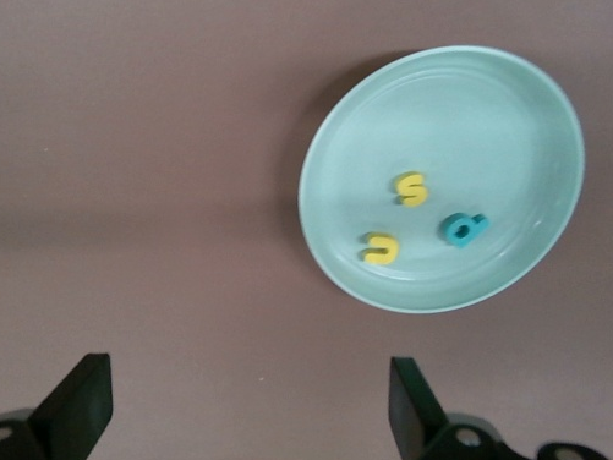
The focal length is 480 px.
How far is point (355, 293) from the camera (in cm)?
35.2
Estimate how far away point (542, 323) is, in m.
0.408
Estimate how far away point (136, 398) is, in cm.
41.8
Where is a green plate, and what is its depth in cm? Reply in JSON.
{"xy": [503, 120], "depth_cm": 33.0}
